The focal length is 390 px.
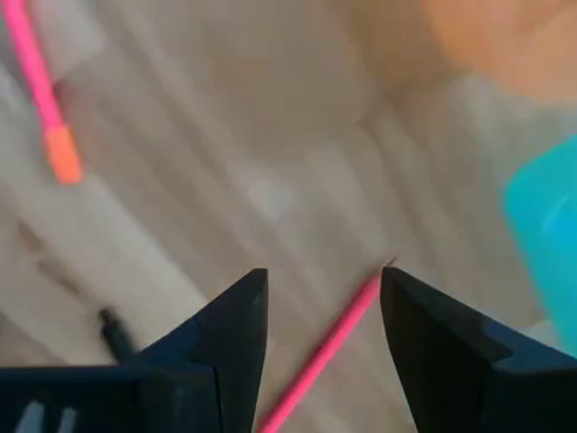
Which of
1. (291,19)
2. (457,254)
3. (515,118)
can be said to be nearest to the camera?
(291,19)

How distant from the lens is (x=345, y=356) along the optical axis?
9.31 inches

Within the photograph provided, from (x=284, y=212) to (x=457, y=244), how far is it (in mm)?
100

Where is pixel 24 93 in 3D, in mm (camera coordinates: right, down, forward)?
(-114, -53, 168)

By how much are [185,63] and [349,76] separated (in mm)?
73

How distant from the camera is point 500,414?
0.179 feet

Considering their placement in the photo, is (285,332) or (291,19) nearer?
(291,19)

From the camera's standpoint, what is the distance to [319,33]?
170 millimetres

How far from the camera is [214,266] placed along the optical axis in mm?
206

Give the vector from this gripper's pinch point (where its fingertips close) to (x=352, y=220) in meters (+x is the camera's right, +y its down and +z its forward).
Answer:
(0.022, -0.017, 0.096)

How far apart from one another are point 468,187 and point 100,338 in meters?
0.22

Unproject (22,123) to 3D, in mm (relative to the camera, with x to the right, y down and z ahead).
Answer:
(-118, -41, 172)

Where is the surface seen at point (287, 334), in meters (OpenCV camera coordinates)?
(0.000, 0.069, 0.227)

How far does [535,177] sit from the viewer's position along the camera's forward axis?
0.20m

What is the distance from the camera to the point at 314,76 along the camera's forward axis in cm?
17.7

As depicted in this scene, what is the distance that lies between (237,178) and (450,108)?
0.11 metres

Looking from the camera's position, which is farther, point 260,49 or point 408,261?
point 408,261

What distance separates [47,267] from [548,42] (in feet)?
0.88

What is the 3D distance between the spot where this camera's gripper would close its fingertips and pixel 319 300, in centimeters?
11.5

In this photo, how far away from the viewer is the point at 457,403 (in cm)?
6.6

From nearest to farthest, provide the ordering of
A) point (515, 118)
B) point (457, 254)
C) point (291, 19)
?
1. point (291, 19)
2. point (515, 118)
3. point (457, 254)

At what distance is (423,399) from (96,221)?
6.69 inches

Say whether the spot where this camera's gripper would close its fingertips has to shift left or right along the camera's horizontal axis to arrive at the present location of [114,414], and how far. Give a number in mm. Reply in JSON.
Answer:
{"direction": "left", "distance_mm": 28}

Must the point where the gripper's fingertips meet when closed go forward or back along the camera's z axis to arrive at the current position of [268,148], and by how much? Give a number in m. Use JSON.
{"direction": "forward", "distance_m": 0.078}

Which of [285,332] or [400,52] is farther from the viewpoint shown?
[285,332]

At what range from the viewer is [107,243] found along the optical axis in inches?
7.72

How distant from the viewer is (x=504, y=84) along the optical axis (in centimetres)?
18.5
